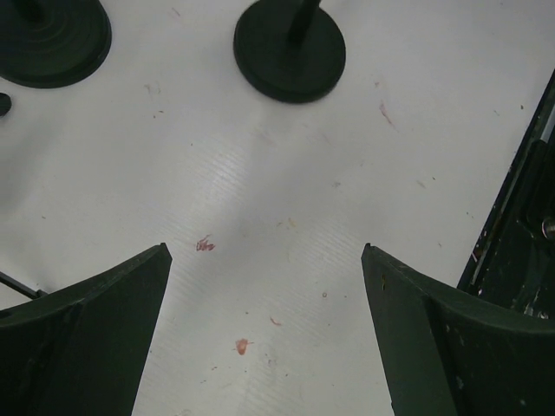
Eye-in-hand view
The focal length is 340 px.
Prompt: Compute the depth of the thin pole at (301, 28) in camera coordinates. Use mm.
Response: 328

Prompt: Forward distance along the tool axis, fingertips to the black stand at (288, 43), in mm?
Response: 262

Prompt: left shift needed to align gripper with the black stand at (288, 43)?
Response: No

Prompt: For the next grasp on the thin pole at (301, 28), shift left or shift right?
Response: right

